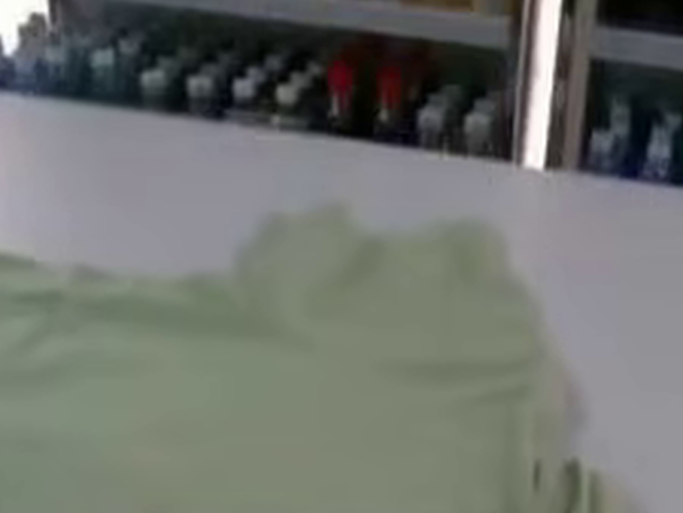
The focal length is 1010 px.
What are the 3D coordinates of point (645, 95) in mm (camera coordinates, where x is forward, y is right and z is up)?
(1570, 480, 256)

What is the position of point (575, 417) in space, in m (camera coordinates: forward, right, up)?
(0.464, 0.111, -0.076)

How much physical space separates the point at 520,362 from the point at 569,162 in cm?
97.3

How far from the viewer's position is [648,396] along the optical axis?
0.477 m

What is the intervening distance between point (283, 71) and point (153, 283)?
1139 mm

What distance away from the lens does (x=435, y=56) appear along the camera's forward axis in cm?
165.0

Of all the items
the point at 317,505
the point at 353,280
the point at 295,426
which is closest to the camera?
the point at 317,505

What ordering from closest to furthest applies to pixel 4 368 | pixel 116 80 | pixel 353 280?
1. pixel 4 368
2. pixel 353 280
3. pixel 116 80

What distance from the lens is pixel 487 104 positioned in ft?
5.019

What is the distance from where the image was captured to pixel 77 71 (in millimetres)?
1662

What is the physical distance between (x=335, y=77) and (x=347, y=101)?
0.042 metres

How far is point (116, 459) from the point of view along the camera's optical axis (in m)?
0.437

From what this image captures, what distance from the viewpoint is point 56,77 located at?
1.667m

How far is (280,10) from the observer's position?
1.489 m

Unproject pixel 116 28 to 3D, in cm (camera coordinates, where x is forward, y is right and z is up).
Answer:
(179.2, -35.3, 36.5)

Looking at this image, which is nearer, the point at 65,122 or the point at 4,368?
the point at 4,368

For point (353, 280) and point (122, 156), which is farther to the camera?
point (122, 156)

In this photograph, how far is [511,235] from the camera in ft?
2.083

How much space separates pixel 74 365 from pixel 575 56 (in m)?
1.008

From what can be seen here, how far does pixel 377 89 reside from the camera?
1.564m

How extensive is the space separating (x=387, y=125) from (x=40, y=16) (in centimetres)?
69.8

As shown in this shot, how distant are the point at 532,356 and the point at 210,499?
180mm
